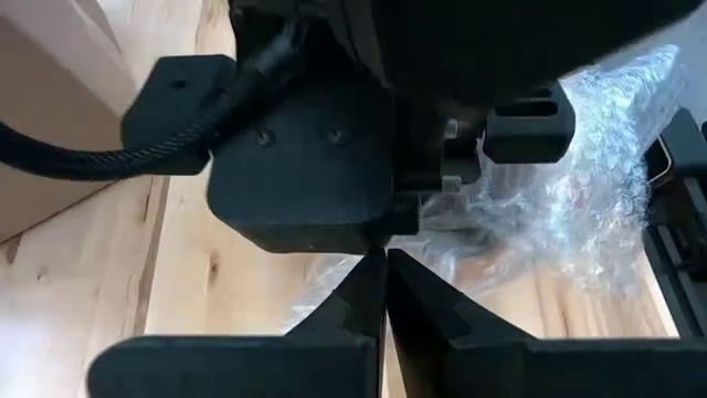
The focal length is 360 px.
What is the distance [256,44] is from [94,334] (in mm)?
271

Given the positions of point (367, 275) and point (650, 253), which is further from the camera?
point (650, 253)

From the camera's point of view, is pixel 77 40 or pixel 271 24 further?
pixel 77 40

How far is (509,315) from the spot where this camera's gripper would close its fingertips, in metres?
0.17

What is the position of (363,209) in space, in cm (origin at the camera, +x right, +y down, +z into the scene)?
(0.2, 0.2, 9.7)

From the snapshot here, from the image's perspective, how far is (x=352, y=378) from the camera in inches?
1.37

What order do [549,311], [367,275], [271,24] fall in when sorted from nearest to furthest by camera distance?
[367,275] < [271,24] < [549,311]

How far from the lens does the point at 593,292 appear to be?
0.24m

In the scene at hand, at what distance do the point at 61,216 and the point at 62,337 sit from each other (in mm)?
107

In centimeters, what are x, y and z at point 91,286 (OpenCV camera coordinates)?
(-21.2, 6.8, 28.3)

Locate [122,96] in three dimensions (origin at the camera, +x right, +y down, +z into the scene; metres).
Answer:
(-0.204, -0.092, 0.308)

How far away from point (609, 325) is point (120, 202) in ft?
1.28

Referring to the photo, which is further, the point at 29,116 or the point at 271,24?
the point at 29,116

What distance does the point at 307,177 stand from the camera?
102 mm

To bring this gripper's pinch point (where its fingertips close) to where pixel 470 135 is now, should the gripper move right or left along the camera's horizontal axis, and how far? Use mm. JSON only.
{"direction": "right", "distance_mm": 38}

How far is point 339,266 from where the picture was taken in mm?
267

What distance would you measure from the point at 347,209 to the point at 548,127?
0.10 meters

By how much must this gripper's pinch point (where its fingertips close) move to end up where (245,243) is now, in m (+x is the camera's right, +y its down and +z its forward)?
(-0.098, 0.014, 0.174)

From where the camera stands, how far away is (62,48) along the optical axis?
0.25 metres

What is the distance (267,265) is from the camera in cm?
27.4

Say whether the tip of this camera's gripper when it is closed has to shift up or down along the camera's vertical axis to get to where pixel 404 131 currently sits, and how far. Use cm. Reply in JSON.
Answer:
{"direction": "up", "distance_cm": 4.0}

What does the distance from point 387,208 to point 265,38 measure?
0.07 metres

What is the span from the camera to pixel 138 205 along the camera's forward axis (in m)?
0.31

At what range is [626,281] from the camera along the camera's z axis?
24.0 centimetres

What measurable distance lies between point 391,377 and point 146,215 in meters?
0.24

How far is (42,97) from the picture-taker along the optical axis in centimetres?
23.7

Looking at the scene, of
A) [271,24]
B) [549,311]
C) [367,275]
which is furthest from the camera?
[549,311]
